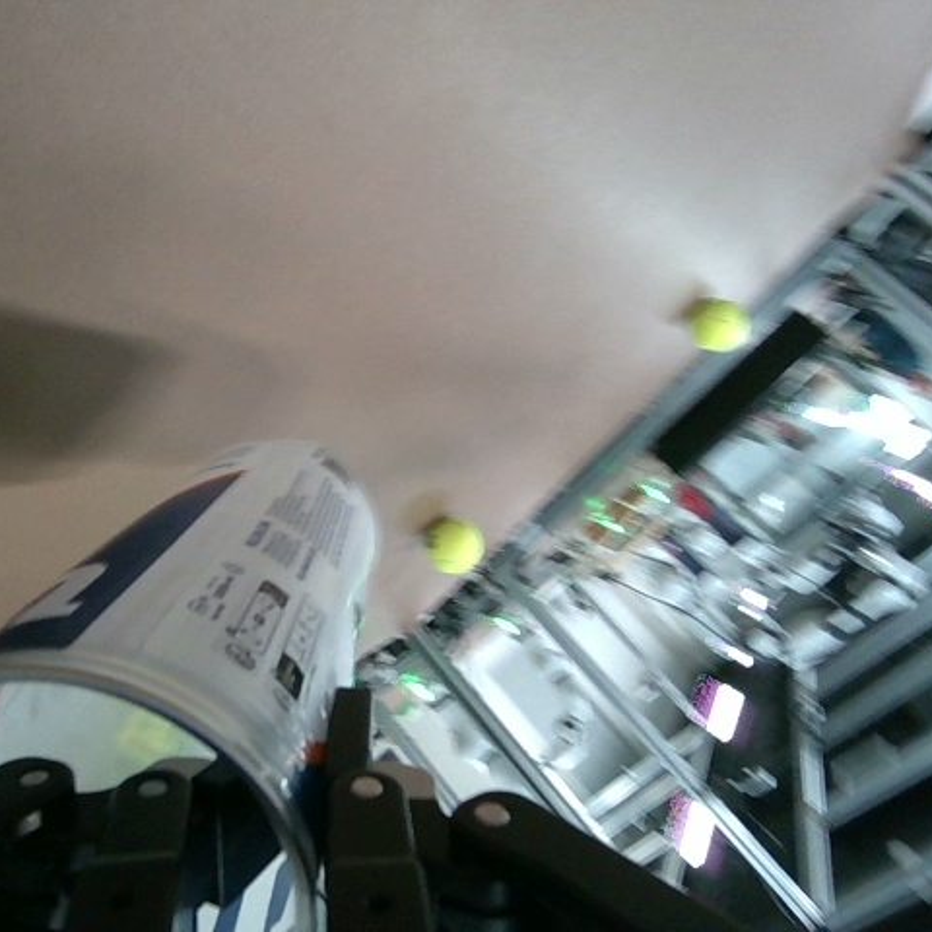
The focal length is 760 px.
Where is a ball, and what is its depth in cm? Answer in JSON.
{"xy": [721, 321], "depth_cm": 94.6}
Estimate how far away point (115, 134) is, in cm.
20.5
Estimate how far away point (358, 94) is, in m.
0.257
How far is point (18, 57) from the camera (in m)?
0.172
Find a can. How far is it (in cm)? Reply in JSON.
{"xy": [199, 639], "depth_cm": 12.2}
